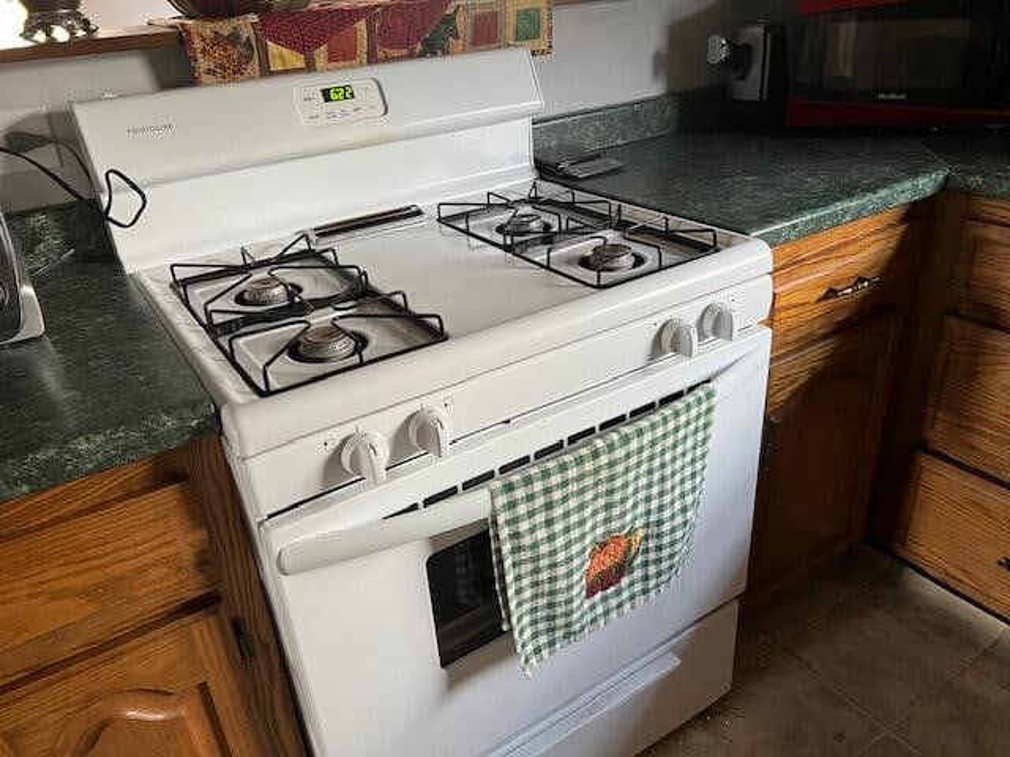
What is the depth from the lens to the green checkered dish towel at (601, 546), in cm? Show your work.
Edges: (711, 385), (526, 673)
Real span across the line of sight ≈ 41.3 cm
Span in the image = √((711 − 526)² + (673 − 385)²) = 342 px
Focal length ≈ 800 px
Depth = focal length × real span ÷ span in the image = 800 × 41.3 ÷ 342 = 96.6 cm
